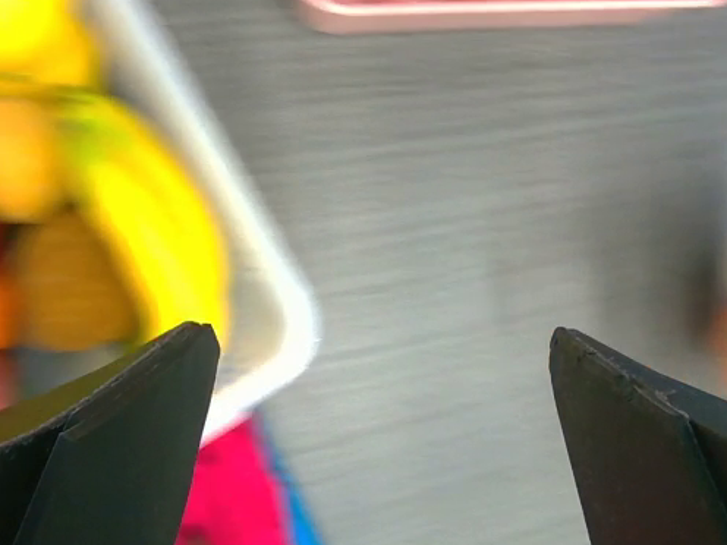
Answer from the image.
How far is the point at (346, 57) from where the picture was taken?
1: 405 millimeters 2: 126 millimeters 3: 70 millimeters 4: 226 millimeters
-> 1
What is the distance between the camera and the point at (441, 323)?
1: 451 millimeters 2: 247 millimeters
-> 1
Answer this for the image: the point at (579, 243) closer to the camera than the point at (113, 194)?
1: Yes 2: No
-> 2
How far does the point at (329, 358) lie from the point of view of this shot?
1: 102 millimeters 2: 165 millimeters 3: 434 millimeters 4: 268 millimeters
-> 3
